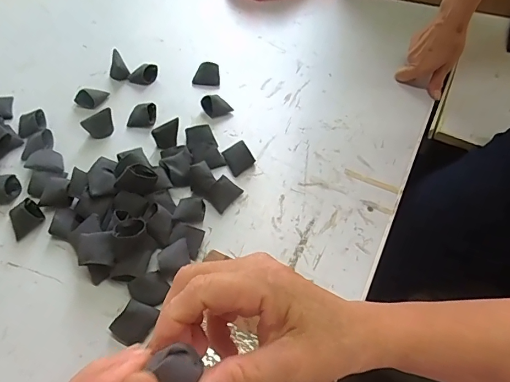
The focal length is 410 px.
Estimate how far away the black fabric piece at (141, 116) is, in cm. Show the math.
Endpoints: (128, 118), (156, 118)
Real size ≈ 4.1 cm
Size in the image = 156 - 128 = 28 px
Distance = focal length · real size / size in the image = 410 · 4.1 / 28 = 60.0 cm
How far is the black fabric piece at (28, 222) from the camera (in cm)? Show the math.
Endpoints: (12, 227), (39, 207)
Real size ≈ 4.0 cm
Size in the image = √((39 - 12)² + (227 - 207)²) = 34 px
Distance = focal length · real size / size in the image = 410 · 4.0 / 34 = 48.2 cm
